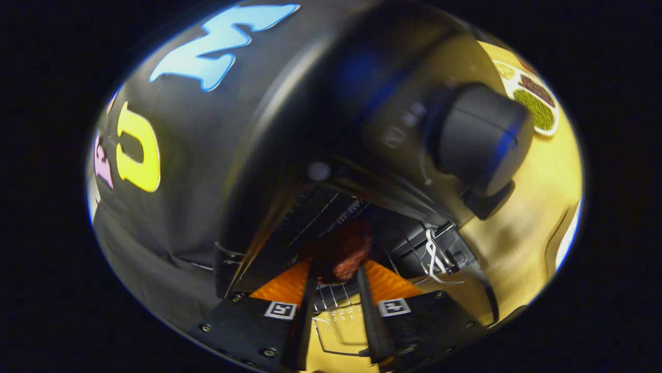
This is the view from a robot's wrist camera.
**Question:** How far off is the surface at column 305, row 309 from whoever took this picture? Give it in mm.
**Answer:** 63

**Question:** If I drew a straight line from the surface at column 222, row 122 to the surface at column 387, row 272, how long would it be? Give it in mm.
**Answer:** 372

**Question:** Say which is more distant from the camera: the surface at column 438, row 229 or the surface at column 377, row 280.
**Answer:** surface at column 438, row 229

**Question:** Does the camera see the surface at column 222, row 122 from a shorter distance than the surface at column 396, row 292?
**Answer:** No

